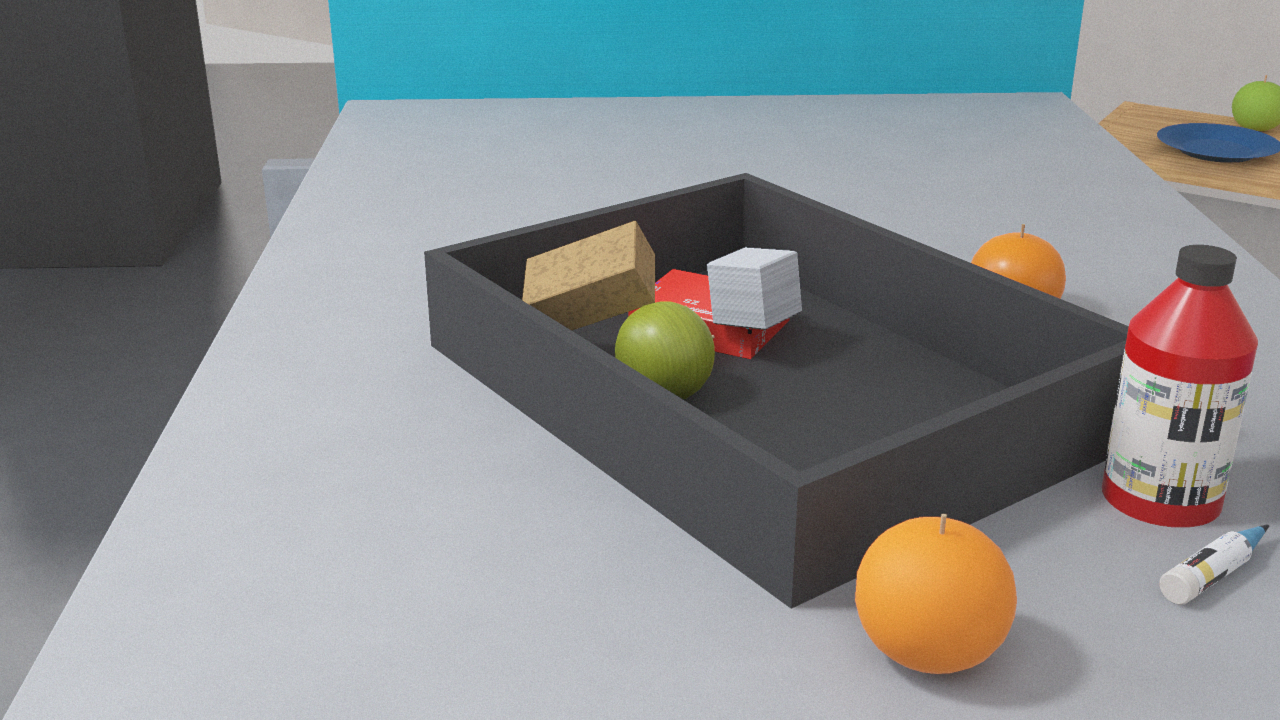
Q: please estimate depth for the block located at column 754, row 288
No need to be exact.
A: 95 cm
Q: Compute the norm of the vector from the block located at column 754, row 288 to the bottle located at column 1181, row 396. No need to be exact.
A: 30 cm
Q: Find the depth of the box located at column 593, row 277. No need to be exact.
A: 92 cm
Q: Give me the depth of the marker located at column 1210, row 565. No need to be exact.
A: 74 cm
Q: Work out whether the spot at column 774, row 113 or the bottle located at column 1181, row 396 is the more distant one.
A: the spot at column 774, row 113
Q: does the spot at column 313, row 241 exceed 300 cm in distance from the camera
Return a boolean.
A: false
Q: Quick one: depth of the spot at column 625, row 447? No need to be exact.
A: 83 cm
